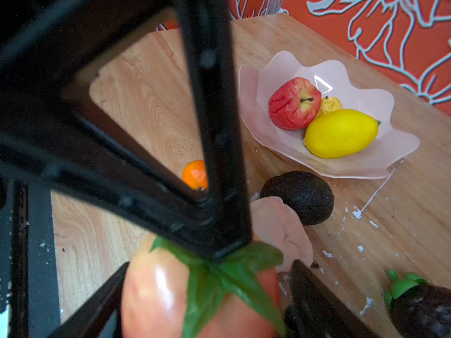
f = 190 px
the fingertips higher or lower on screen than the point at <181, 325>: higher
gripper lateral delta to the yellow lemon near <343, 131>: right 16.9 cm
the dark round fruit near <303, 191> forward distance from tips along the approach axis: 11.4 cm
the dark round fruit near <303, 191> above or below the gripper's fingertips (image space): above
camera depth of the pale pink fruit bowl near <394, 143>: 26.6 cm
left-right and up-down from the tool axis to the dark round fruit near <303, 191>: right 9.8 cm and down 3.2 cm
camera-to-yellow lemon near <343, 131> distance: 25.2 cm
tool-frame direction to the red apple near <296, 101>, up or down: up
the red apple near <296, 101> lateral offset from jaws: right 12.0 cm
